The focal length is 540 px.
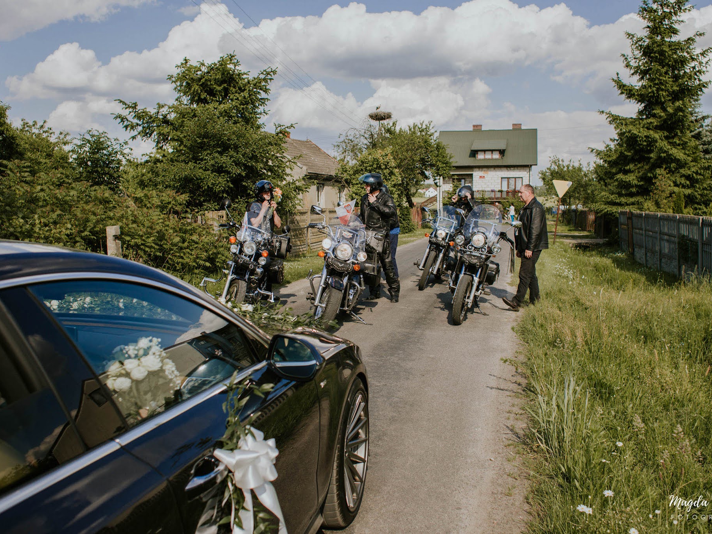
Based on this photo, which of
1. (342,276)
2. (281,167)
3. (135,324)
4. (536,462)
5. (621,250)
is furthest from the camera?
(621,250)

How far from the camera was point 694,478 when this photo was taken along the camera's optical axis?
320cm

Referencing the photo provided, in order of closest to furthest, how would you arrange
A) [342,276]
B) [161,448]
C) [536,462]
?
[161,448] < [536,462] < [342,276]

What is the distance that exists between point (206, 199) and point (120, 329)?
41.3ft

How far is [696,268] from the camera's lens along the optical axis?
1122cm

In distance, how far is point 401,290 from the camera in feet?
37.0

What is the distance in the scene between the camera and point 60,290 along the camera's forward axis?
1563 millimetres

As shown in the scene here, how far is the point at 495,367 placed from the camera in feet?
20.1

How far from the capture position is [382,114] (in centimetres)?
5225

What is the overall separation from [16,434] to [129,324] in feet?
2.60

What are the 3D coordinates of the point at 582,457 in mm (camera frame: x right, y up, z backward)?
(1424, -1195, -3399)

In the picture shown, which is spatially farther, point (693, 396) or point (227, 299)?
point (227, 299)

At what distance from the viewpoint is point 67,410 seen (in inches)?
55.6

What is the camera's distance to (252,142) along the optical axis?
13725 mm

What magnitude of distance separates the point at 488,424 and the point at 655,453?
1.31 metres

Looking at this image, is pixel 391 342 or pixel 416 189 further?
pixel 416 189

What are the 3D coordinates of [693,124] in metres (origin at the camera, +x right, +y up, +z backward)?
(14.17, 5.97, -22.77)

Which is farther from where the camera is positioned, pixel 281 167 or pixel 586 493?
pixel 281 167

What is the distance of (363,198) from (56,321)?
29.7 feet

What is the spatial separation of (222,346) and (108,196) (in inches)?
323

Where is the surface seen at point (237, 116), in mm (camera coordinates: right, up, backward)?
(-3189, 4057, -14437)

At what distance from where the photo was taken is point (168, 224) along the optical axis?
9.80 metres

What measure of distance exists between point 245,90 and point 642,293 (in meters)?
10.9
